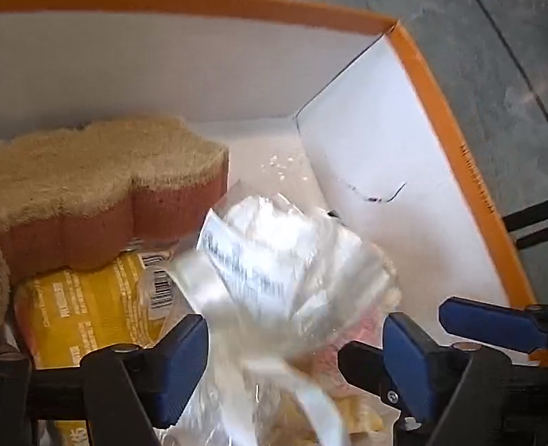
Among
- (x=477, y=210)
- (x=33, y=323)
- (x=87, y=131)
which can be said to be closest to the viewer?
(x=33, y=323)

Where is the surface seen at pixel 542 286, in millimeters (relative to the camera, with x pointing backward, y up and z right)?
(-1234, -173, 705)

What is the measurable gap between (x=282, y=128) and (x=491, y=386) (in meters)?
0.280

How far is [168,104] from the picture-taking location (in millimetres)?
263

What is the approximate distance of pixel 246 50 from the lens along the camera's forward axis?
0.240m

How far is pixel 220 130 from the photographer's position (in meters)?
0.315

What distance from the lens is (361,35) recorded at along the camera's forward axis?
0.880 feet

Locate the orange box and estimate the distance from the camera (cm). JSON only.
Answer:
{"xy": [97, 1], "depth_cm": 16.6}

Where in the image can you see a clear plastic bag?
[285, 266]

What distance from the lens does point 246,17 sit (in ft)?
0.698

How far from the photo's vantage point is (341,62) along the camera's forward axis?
0.293 metres

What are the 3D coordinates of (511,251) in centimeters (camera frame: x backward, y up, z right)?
(-25.1, -1.6, 12.3)

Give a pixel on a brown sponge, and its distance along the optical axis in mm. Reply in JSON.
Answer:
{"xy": [97, 180], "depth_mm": 196}

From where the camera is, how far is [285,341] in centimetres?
16.4

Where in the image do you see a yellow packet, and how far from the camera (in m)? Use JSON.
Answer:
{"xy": [91, 321], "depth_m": 0.193}

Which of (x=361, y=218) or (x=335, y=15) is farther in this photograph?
(x=361, y=218)

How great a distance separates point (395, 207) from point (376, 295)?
0.144 m

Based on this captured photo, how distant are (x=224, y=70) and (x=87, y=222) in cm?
10.9

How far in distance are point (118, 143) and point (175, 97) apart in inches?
1.93

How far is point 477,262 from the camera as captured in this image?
0.267 metres

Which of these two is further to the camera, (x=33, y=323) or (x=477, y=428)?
(x=33, y=323)
